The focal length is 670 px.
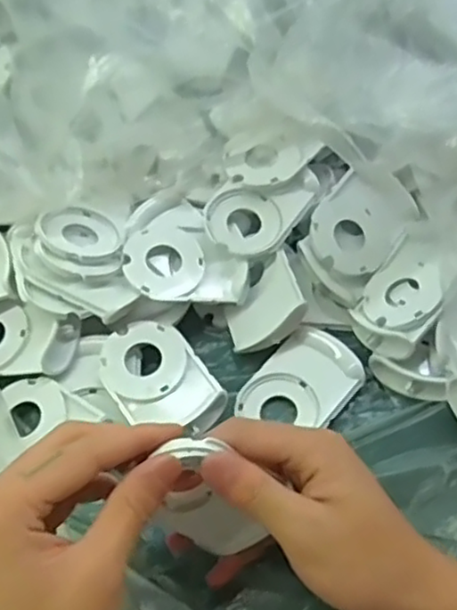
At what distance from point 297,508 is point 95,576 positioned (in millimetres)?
87

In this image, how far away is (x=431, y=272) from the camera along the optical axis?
418 mm

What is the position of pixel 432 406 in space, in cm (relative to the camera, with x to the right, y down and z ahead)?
(12.7, 6.3, 40.7)

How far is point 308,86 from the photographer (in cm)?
39.0

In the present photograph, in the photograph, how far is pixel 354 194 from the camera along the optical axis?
1.499 feet

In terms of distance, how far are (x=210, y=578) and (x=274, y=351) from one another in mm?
151

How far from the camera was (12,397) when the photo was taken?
42.2cm

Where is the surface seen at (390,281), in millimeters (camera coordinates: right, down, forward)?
(108, -15, 437)

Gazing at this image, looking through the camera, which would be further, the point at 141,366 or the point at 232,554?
the point at 141,366

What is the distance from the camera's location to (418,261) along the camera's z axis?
0.43 meters

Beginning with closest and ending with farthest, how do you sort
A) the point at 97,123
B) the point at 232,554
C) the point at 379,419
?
the point at 232,554, the point at 379,419, the point at 97,123

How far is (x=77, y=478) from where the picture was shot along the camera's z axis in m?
0.27

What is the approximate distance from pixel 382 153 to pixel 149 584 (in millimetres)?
267

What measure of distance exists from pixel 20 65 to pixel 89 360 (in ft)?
0.75

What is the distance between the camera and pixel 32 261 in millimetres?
439

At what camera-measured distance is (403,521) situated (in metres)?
0.30

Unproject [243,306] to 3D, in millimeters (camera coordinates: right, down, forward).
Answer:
(10, 1, 447)

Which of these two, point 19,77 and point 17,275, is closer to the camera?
point 17,275

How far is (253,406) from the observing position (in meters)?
0.42

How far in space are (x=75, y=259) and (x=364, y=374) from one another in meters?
0.20

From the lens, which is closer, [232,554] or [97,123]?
[232,554]

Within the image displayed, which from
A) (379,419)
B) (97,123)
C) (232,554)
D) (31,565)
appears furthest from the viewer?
(97,123)

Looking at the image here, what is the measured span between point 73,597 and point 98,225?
272 millimetres
